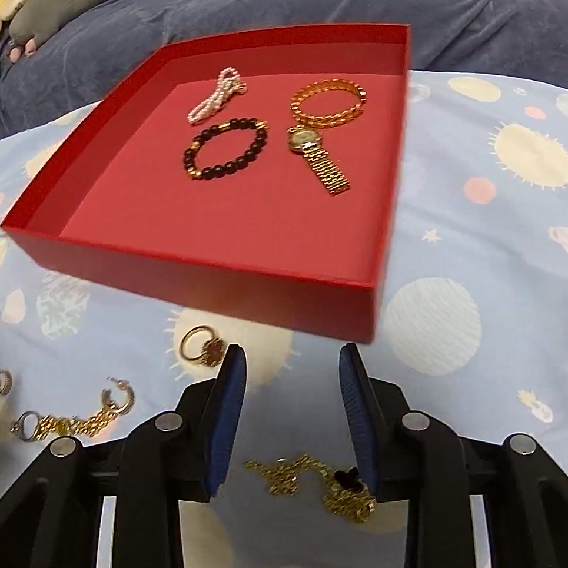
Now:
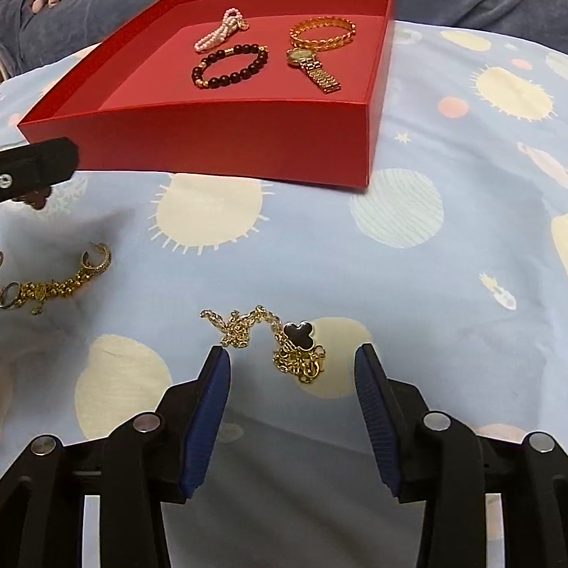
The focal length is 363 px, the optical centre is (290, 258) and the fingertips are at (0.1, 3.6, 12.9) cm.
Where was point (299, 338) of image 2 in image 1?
[348, 482]
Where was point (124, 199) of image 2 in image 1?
[135, 325]
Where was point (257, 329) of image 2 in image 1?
[306, 477]
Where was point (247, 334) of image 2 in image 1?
[296, 483]
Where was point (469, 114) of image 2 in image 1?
[497, 197]
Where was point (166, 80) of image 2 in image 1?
[158, 163]
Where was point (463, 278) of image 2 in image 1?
[502, 398]
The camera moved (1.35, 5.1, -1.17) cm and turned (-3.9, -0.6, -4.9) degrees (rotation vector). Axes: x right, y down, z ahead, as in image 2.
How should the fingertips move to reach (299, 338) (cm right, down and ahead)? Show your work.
Match in image 1: (348, 482)
Lens distortion: too large to triangulate
Depth: about 14.0 cm
Right of the camera = (x - centre x) * depth / focal length = (299 - 290) * 14.0 / 363 = 0.3 cm
Down from the camera = (y - centre y) * depth / focal length = (338 - 258) * 14.0 / 363 = 3.1 cm
Offset = (right, down, depth) - fingertips = (0.3, 3.1, 14.0) - (0.1, 3.6, 12.9) = (0.2, -0.5, 1.1) cm
Would closing now pinch that exact spot? maybe
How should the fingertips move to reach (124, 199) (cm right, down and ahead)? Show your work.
Match in image 1: (135, 325)
Lens distortion: too large to triangulate
Depth: about 19.5 cm
Right of the camera: about -9.7 cm
Down from the camera: about -3.5 cm
Offset = (right, down, depth) - fingertips = (-9.7, -3.5, 19.5) - (0.1, 3.6, 12.9) = (-9.8, -7.1, 6.6) cm
Would closing now pinch that exact spot? no
